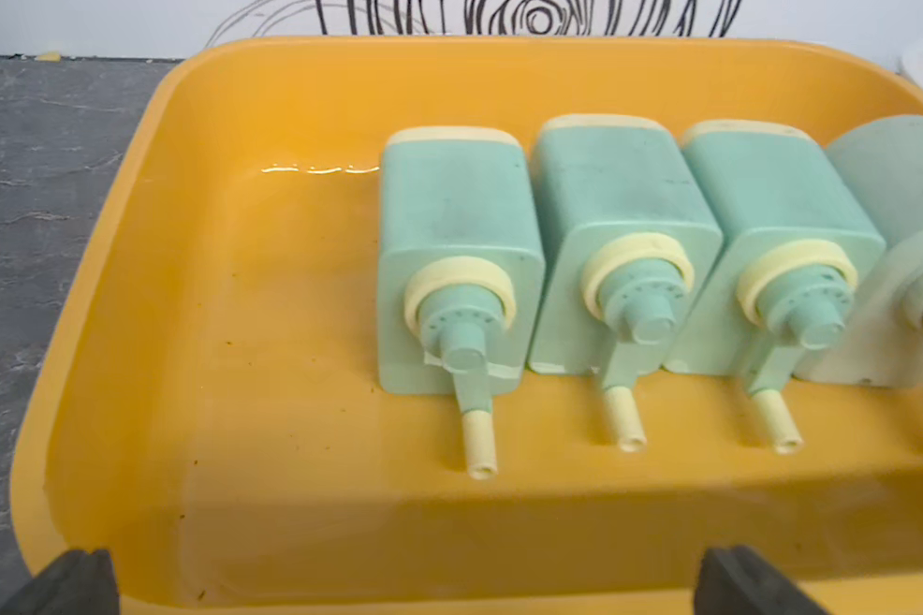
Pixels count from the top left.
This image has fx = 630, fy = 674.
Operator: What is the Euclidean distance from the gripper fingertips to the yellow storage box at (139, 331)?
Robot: 0.154 metres
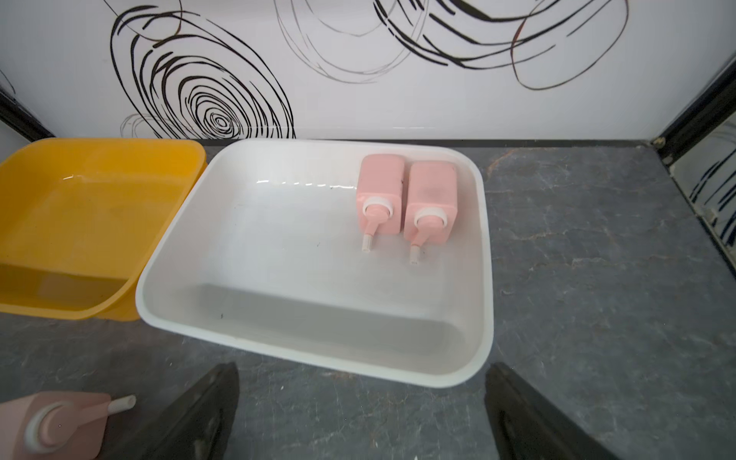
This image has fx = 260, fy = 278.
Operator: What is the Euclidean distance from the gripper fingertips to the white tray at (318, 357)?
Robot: 0.133 metres
